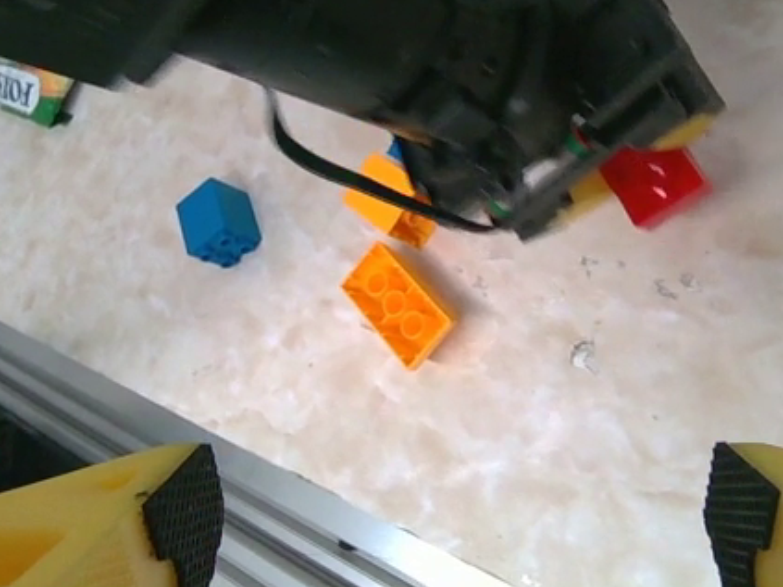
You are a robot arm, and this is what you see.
(1) If the small blue plastic brick at pixel [221, 228] slid into the red lego at pixel [656, 186], which way would the red lego at pixel [656, 186] get knocked from the camera's view, left or right?
[A] right
[B] left
Solution: [A]
(2) Suppose the orange lego at pixel [384, 289] is moved to where the red lego at pixel [656, 186] now sits. Which way does it go in the image, right or left?
[A] left
[B] right
Solution: [B]
(3) To slide the small blue plastic brick at pixel [221, 228] toward the orange lego at pixel [384, 289], which way should I push it, right or left, from the camera's view?
[A] right
[B] left
Solution: [A]
(4) If you slide a sheet of paper up over the printed photo from its bottom edge, which of the orange lego at pixel [384, 289] or the red lego at pixel [656, 186] gets hidden first?
[A] the red lego
[B] the orange lego
Solution: [B]
